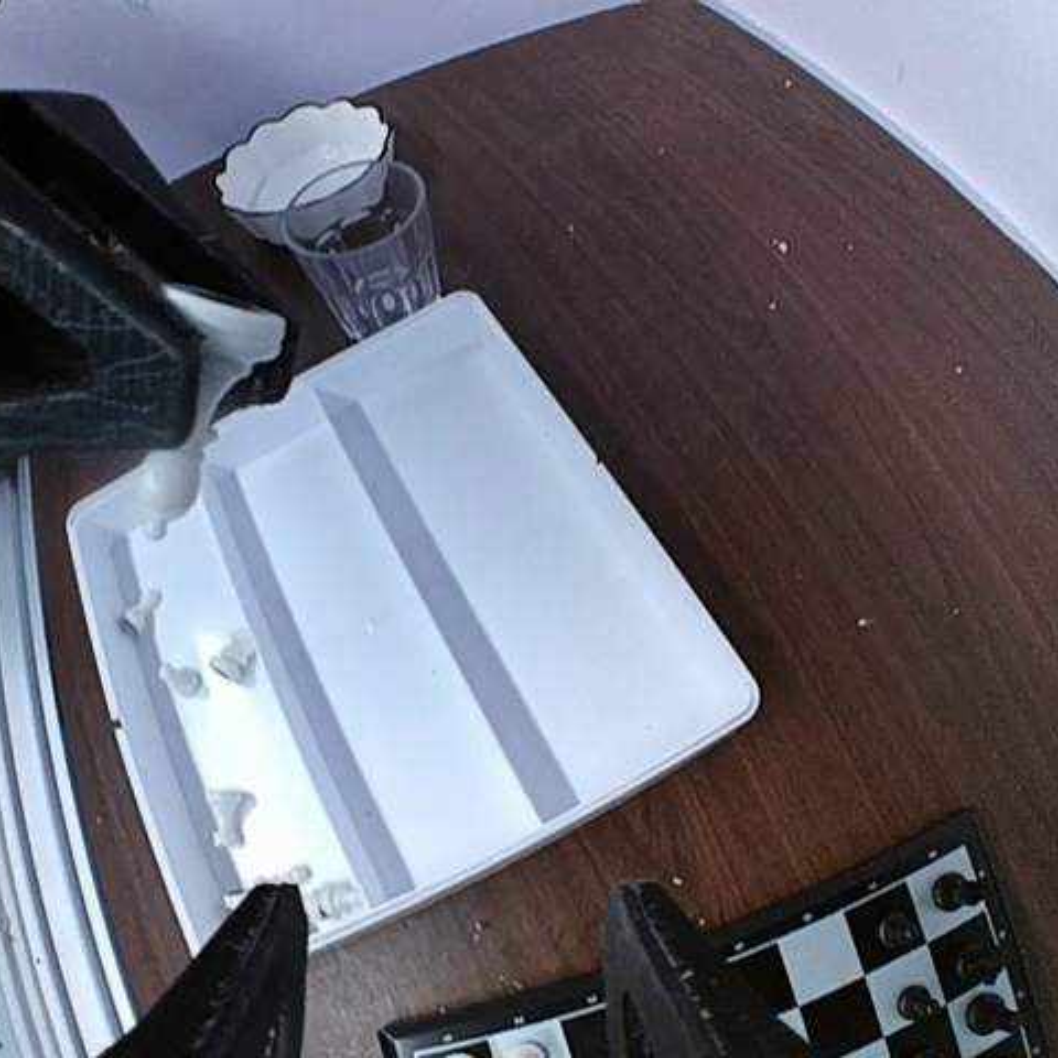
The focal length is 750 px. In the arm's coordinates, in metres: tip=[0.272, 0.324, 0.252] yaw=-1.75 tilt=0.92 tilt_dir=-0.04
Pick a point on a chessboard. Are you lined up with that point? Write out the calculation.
Chessboard: pixel (895, 959)
Going straight down, the gripper lands at: (553, 902)
Offset right in the image ≈ 0.148 m
Offset up in the image ≈ -0.045 m
Image right, in the arm's axes = (cos(yaw), sin(yaw)) = (cos(-1.75), sin(-1.75)) = (-0.178, -0.984)
Image up, in the arm's axes = (-sin(yaw), cos(yaw)) = (0.984, -0.178)
Move = offset right * image right + offset up * image up = 0.148 * (-0.178, -0.984) + (-0.045) * (0.984, -0.178) = (-0.071, -0.138) m
New position = tip + move = (0.272, 0.324) + (-0.071, -0.138) = (0.201, 0.186) m
Length of the move = sqrt((-0.071)^2 + (-0.138)^2) = 0.155 m
Lined up (within 0.02 m)? 0.155 >= 0.02, so no
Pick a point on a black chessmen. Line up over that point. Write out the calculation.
Black chessmen: pixel (953, 891)
Going straight down, the gripper lands at: (553, 902)
Offset right in the image ≈ 0.177 m
Offset up in the image ≈ -0.021 m
Image right, in the arm's axes = (cos(yaw), sin(yaw)) = (cos(-1.75), sin(-1.75)) = (-0.178, -0.984)
Image up, in the arm's axes = (-sin(yaw), cos(yaw)) = (0.984, -0.178)
Move = offset right * image right + offset up * image up = 0.177 * (-0.178, -0.984) + (-0.021) * (0.984, -0.178) = (-0.052, -0.170) m
New position = tip + move = (0.272, 0.324) + (-0.052, -0.170) = (0.220, 0.154) m
Length of the move = sqrt((-0.052)^2 + (-0.170)^2) = 0.178 m
Lined up before moving (within 0.02 m)? 0.178 >= 0.02, so no
